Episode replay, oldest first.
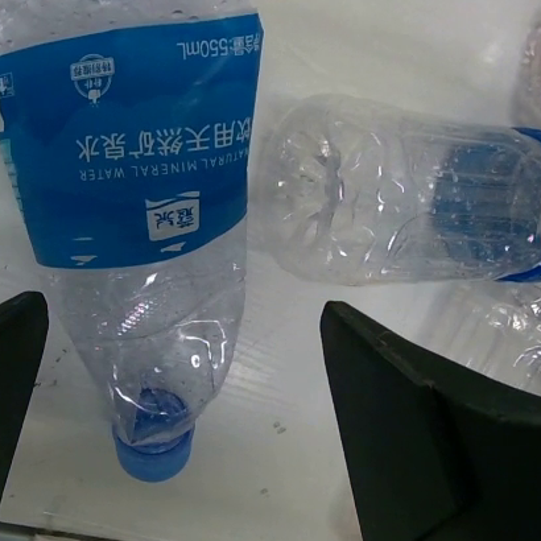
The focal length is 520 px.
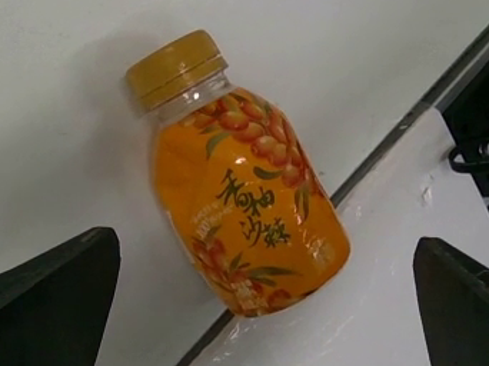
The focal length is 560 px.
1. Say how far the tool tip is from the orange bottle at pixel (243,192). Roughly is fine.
I estimate 3 in.
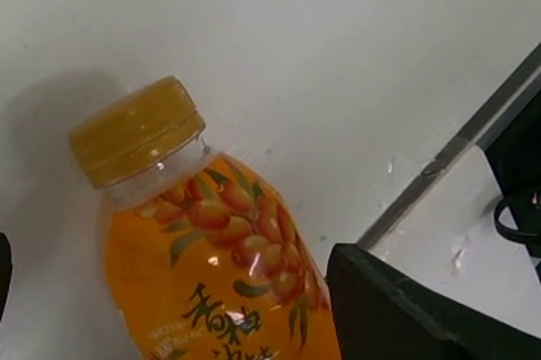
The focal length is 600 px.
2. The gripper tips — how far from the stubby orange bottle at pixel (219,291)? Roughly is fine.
About 1 in.
